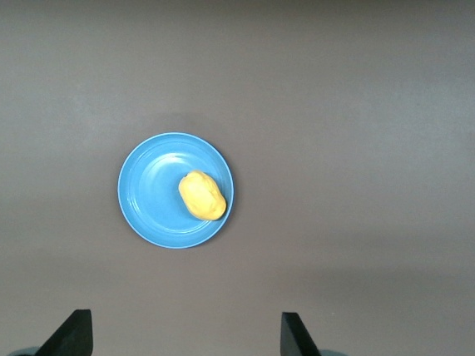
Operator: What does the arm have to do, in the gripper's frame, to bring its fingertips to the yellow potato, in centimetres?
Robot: right 0.3; up 1.9; forward 36.2
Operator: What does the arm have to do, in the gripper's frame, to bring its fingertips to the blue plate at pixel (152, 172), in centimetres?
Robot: left 8.7; up 6.2; forward 41.0
